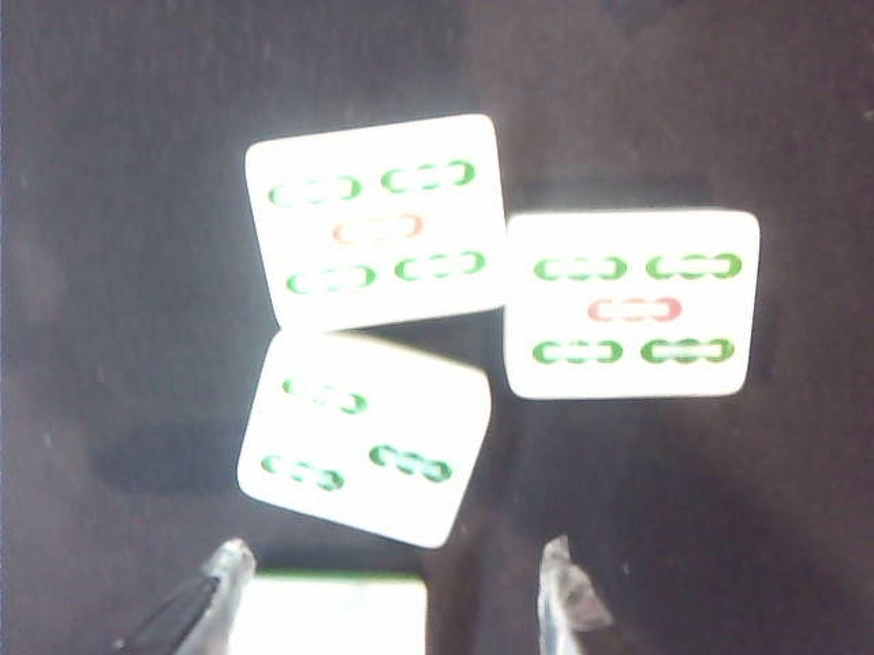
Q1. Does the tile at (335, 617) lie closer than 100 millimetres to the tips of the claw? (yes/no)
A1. Yes

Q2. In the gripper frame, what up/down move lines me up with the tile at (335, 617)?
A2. 54 millimetres down

